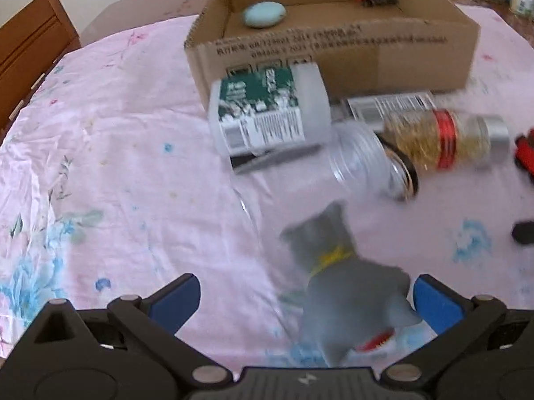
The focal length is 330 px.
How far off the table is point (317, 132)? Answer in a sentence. Relative to the table, the height of point (317, 132) is 2.8 centimetres.
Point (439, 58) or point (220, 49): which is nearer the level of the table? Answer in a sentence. Of point (439, 58) and point (220, 49), point (439, 58) is lower.
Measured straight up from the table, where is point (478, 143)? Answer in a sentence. Relative to the table, the height of point (478, 143) is 3.3 centimetres.
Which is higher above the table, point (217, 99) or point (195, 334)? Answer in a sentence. The one that's higher is point (217, 99).
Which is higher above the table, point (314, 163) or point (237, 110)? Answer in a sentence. The one that's higher is point (237, 110).
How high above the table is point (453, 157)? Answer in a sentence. Measured up from the table, point (453, 157) is at 2.6 centimetres.
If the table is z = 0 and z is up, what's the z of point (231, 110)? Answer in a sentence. Measured up from the table, point (231, 110) is at 4.9 centimetres.
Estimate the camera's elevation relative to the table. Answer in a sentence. The camera is 18.3 centimetres above the table.
